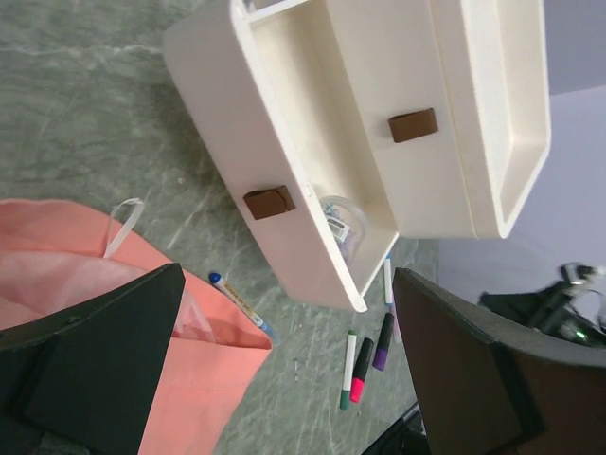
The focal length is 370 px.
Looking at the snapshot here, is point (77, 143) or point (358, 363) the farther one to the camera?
point (358, 363)

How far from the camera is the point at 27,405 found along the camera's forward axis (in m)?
0.067

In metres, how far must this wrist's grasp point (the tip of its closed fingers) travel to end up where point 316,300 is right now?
0.207

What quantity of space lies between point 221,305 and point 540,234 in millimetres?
802

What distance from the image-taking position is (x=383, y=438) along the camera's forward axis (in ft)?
2.309

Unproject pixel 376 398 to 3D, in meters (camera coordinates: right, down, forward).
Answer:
(0.138, 0.312, 0.683)

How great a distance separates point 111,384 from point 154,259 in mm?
240

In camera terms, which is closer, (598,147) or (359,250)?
(359,250)

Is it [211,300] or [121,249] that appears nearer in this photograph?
[121,249]

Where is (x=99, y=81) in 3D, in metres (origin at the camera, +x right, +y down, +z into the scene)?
(-0.165, -0.121, 0.299)

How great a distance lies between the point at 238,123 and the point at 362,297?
18.3cm

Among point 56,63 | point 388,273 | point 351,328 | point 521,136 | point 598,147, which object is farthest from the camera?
point 598,147

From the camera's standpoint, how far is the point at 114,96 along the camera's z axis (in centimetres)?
30.8

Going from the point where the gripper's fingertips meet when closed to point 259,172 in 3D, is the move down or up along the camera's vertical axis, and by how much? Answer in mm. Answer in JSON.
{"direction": "up", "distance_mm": 60}

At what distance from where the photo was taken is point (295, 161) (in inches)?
10.25

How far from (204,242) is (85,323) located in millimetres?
299

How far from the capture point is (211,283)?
0.387 m

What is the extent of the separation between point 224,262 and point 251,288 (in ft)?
0.170

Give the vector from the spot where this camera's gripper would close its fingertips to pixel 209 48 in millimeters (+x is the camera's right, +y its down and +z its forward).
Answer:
(-53, -133, 86)

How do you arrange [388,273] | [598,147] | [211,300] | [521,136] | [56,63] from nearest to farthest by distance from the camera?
1. [56,63]
2. [211,300]
3. [521,136]
4. [388,273]
5. [598,147]

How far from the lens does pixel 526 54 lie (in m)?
0.393

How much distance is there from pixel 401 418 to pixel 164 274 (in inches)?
31.10

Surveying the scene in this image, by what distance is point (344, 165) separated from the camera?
1.278 ft

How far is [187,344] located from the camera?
319 mm

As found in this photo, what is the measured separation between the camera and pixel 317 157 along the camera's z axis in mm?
383

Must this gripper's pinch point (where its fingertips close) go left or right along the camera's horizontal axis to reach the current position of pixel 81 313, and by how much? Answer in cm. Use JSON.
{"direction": "left", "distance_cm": 5.0}

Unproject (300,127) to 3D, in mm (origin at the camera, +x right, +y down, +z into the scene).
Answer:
(-1, -101, 365)
